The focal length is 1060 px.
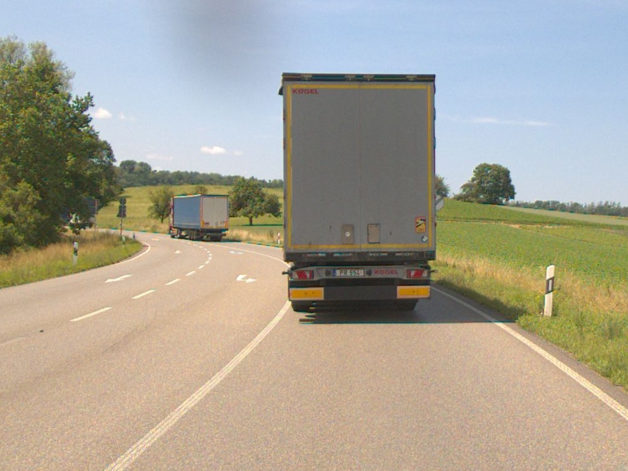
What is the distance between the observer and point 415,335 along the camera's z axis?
1548 centimetres

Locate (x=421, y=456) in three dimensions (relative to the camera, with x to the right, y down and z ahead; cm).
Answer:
(74, 145, 726)

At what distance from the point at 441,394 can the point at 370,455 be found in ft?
9.17

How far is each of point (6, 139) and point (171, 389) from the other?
233 feet

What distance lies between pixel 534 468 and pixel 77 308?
15.6m

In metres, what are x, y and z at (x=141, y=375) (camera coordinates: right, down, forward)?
(-1.83, 1.42, 11.53)

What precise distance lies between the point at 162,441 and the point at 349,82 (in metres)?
9.98

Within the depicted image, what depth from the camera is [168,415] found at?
29.3ft

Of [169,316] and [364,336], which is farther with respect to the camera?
[169,316]

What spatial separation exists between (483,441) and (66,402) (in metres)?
3.93

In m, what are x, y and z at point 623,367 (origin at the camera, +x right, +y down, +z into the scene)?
(3.36, 1.37, 11.23)

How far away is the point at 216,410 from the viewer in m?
9.19

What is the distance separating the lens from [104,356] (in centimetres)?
1330

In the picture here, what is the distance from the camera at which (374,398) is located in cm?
992

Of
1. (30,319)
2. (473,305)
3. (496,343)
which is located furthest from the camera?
(473,305)

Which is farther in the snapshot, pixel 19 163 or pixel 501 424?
pixel 19 163

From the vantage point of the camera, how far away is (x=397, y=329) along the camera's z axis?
16.6 meters

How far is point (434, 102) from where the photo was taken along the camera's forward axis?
56.1 ft

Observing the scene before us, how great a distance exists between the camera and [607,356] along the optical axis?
41.1 feet

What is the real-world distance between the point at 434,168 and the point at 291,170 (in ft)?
11.2

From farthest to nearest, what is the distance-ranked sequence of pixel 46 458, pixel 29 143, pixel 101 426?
pixel 29 143
pixel 101 426
pixel 46 458

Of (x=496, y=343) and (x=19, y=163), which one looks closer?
(x=496, y=343)

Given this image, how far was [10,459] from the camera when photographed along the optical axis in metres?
7.26
